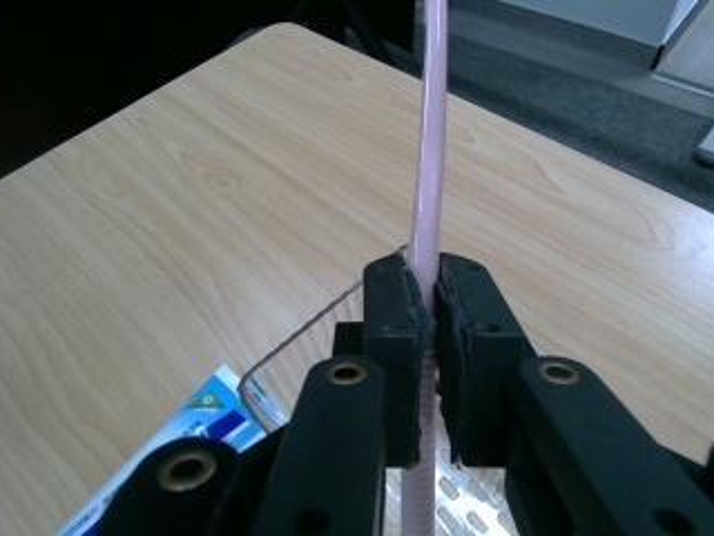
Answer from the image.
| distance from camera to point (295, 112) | 44.3 centimetres |
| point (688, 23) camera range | 144.3 centimetres |
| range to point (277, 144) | 42.1 centimetres |
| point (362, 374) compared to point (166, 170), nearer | point (362, 374) |
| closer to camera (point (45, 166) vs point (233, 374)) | point (233, 374) |
